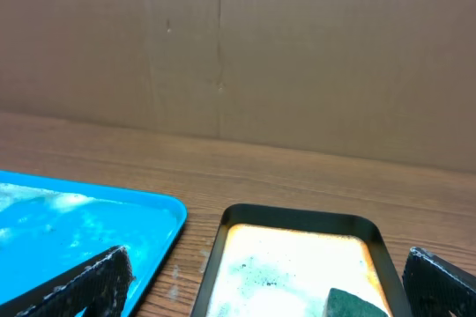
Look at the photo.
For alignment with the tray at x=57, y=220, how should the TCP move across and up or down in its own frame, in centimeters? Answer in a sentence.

Move the gripper 26.5 centimetres to the left and 15.1 centimetres down.

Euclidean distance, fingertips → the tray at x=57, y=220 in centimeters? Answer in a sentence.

It measures 37.6 centimetres.

